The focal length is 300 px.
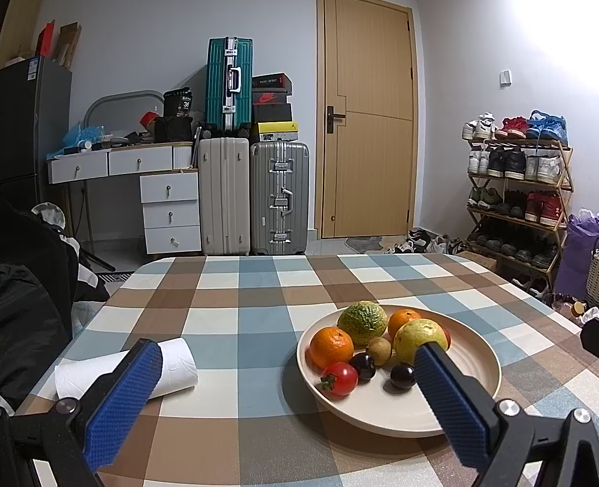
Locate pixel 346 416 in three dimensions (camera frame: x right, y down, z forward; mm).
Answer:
(38, 136, 210)

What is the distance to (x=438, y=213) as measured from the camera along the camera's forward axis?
8.904 feet

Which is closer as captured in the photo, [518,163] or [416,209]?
[518,163]

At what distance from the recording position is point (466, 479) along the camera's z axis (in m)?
0.155

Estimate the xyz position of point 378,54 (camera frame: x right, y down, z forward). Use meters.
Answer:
(0.787, -1.852, 2.478)

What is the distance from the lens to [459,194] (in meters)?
2.403

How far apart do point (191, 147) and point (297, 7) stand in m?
1.759

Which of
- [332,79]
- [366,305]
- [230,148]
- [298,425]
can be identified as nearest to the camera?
[298,425]

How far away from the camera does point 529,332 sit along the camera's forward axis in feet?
1.157

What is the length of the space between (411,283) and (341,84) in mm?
2481

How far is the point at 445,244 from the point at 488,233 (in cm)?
44.2

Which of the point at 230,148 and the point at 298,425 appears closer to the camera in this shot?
the point at 298,425

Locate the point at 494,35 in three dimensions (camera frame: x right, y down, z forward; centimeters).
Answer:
(161.2, -171.2, 164.3)

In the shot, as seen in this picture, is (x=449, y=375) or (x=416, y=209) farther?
(x=416, y=209)

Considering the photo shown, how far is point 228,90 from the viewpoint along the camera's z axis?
1949 mm

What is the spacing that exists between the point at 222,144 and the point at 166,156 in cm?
38.3

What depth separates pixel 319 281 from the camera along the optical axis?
1.814ft

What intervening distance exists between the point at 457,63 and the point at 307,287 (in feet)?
9.167

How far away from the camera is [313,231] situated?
9.314 feet

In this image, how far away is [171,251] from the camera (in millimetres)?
1981

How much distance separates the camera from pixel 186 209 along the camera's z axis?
1.927 metres

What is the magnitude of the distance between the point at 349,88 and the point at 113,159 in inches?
81.66

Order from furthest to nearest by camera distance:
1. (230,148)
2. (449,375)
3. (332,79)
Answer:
(332,79), (230,148), (449,375)
